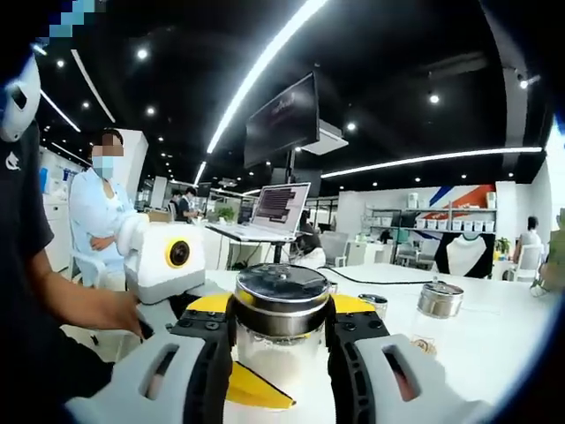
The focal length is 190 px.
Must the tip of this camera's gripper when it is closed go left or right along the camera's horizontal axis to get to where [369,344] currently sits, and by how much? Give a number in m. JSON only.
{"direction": "right", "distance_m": 0.021}

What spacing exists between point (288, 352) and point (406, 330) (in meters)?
0.31

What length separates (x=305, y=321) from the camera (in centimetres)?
8.2

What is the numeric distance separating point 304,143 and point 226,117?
2.67m

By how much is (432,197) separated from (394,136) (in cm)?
240.9

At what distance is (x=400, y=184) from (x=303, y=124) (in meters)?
5.47

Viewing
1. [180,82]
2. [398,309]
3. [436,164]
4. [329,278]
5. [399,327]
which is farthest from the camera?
[436,164]

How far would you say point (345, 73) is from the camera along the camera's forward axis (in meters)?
1.95

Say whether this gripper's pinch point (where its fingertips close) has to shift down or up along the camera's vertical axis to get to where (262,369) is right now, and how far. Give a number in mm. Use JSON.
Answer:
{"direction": "down", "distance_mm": 36}

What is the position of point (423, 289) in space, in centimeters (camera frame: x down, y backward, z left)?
(8.1, -13.8, -14.8)

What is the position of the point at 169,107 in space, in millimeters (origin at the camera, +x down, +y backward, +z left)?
(-2250, -3041, 2405)

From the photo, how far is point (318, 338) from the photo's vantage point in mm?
90

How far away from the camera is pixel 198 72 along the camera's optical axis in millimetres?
2163

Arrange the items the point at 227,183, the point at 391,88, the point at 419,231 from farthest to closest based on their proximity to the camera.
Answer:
the point at 227,183 → the point at 419,231 → the point at 391,88

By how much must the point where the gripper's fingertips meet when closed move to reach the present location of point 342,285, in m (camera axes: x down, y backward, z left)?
(0.181, -0.409, -0.184)

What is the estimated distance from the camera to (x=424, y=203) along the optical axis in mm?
4086

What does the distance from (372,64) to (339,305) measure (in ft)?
9.02

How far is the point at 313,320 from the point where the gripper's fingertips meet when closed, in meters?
0.04

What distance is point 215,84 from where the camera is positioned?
8.101ft

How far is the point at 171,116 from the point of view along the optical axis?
337.3 centimetres

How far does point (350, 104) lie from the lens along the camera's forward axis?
2577 mm

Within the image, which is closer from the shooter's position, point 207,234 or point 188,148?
point 207,234

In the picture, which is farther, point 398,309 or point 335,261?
point 335,261

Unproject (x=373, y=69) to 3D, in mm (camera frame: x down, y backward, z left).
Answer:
(-1883, -1698, -1238)

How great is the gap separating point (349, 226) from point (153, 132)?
21.312ft

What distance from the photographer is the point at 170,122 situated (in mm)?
3623

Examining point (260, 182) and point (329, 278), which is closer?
point (329, 278)
